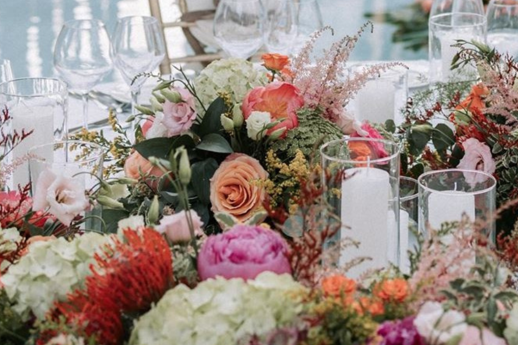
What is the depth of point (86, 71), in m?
2.248
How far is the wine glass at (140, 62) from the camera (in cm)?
228.7
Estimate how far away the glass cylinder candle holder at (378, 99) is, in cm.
218.6
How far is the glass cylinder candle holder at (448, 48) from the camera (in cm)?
243.2
